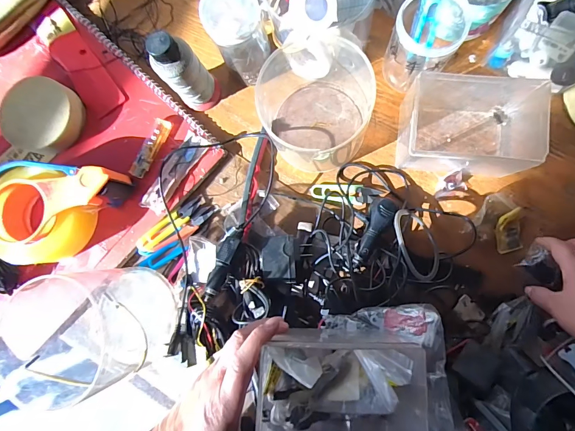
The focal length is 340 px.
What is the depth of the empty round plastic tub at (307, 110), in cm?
43.4
